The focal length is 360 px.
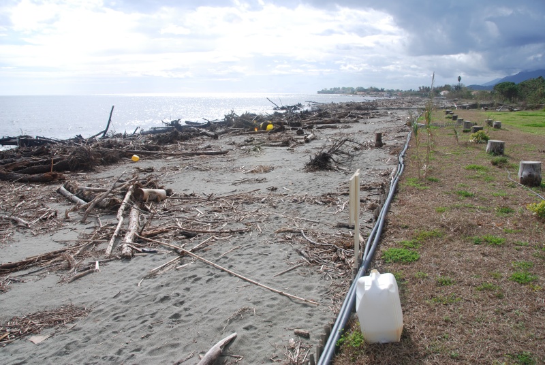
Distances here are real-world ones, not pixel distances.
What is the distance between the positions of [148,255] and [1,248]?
2.69 m

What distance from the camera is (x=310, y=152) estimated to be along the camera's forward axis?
14.3 m

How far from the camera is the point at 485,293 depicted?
3.43 m

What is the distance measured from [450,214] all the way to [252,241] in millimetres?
3085

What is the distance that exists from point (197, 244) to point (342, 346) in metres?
3.15

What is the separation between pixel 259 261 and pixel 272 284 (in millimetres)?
688

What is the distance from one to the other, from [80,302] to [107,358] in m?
1.23

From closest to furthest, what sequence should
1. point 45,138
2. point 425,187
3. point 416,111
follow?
point 425,187 → point 45,138 → point 416,111

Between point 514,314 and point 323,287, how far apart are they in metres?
1.80

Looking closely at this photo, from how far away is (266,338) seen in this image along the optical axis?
10.9 ft

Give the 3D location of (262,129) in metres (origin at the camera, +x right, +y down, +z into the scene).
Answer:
(-0.66, -3.59, 24.36)

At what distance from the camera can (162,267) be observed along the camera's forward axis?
4875 mm

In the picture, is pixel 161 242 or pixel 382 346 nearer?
pixel 382 346

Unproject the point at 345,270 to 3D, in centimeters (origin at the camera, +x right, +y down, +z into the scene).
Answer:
(89, 107, 444)

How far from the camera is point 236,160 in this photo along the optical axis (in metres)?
13.6

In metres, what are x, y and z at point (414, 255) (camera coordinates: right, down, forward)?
(1.69, 0.87, 4.32)

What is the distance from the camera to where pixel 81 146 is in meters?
13.7

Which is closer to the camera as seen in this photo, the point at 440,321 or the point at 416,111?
the point at 440,321

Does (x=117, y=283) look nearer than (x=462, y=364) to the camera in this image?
No

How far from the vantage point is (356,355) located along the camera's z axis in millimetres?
2777

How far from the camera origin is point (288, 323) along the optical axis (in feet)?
11.6

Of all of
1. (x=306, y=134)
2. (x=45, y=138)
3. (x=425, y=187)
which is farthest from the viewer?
(x=306, y=134)

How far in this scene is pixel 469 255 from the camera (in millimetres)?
4230
